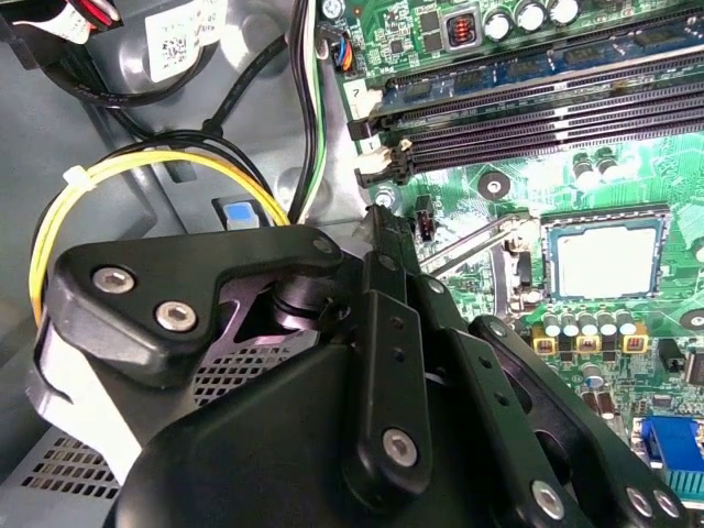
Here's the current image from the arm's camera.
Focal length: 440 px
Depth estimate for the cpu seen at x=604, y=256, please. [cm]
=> 16.6 cm
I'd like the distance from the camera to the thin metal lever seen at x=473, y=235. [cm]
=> 18.1 cm
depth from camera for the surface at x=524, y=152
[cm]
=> 15.1 cm
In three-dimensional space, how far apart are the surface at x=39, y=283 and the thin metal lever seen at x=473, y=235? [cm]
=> 15.9 cm
